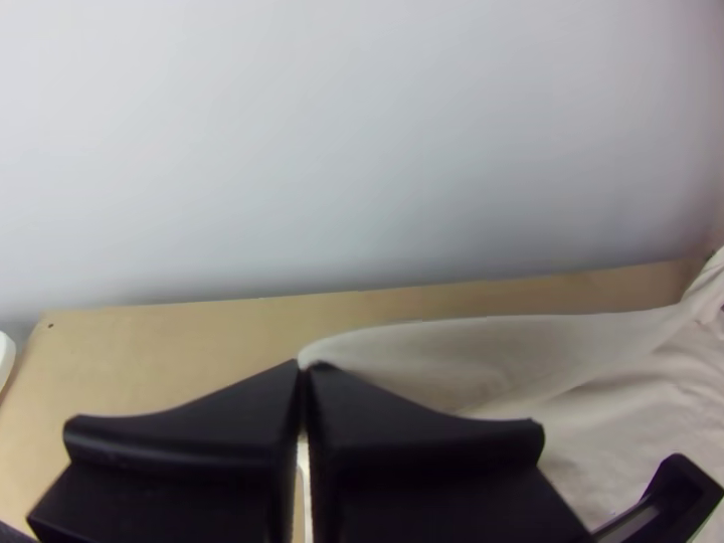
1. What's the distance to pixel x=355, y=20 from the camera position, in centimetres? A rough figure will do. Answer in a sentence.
The depth of pixel x=355, y=20 is 28 centimetres.
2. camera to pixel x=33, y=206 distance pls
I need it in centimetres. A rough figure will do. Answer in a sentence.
Measured from the camera, pixel x=33, y=206 is 29 centimetres away.
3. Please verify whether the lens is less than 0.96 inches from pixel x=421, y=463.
No.
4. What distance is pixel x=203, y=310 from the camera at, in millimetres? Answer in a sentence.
Pixel x=203, y=310 lies at roughly 282 millimetres from the camera.
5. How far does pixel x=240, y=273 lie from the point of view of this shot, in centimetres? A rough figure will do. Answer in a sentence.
Along the camera's viewing axis, pixel x=240, y=273 is 40 centimetres out.
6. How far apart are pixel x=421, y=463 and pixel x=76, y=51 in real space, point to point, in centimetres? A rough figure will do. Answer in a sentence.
Taking depth into account, pixel x=421, y=463 and pixel x=76, y=51 are 44 centimetres apart.
